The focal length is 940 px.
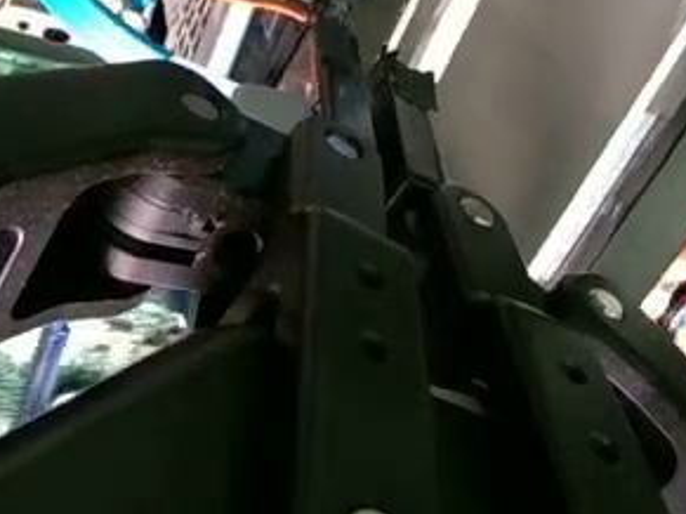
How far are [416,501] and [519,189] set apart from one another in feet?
0.62

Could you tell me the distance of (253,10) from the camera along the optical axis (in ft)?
0.57

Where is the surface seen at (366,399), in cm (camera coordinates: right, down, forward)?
(0.2, 1.2, 7.9)

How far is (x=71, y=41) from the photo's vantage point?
31.6 centimetres

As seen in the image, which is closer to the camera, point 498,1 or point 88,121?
point 88,121

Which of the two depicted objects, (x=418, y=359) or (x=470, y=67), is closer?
(x=418, y=359)

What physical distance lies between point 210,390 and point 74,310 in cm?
4.0

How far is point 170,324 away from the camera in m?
0.41

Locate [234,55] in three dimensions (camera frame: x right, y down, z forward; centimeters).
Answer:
(-2.2, -4.0, 18.2)

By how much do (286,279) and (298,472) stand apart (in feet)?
0.09

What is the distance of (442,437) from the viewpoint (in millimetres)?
91

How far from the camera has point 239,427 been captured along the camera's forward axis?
8.0 cm

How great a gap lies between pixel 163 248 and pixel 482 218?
0.145ft

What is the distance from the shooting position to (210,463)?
76 mm

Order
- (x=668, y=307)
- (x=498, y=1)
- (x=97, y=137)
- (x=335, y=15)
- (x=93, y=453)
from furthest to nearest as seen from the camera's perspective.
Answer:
1. (x=668, y=307)
2. (x=498, y=1)
3. (x=335, y=15)
4. (x=97, y=137)
5. (x=93, y=453)

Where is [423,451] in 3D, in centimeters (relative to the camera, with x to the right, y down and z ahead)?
(0.6, 1.5, 7.7)

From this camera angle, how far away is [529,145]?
0.25m

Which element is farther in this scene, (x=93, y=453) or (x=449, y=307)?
(x=449, y=307)

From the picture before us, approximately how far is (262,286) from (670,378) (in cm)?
5.0

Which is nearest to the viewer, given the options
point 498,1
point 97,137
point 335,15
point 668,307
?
point 97,137

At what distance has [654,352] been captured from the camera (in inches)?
4.58

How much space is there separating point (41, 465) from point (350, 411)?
24 mm

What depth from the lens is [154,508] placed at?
7.0 cm
